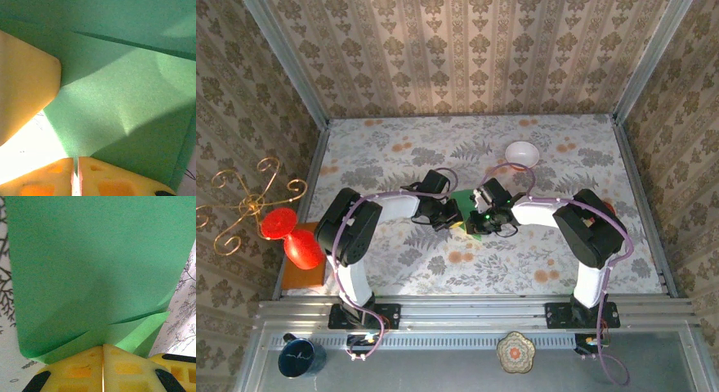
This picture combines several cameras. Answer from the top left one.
Checking: how far is the paper at pixel (129, 89) from my camera right now, in millimeters? About 77 millimeters
Estimate the real-world distance between the spot at (156, 88) and the paper at pixel (129, 89). I need it in millimeters. About 9 millimeters
How much distance lies between the spot at (72, 37) and the spot at (50, 10), point to point, in millimeters? About 15 millimeters
Find the depth of the spot at (16, 70). I need it in millimeters. About 62 millimeters
I want to know how far the spot at (43, 25) is from the camera. I need it in millimeters. About 88 millimeters
Give me the range from the camera to the spot at (141, 146). I need it in millimeters. About 80 millimeters
how far away is the spot at (105, 175) from the camera in this shot
I need it in millimeters. About 76 millimeters
Report the depth value at the spot at (156, 88). I need it in millimeters. About 72 millimeters
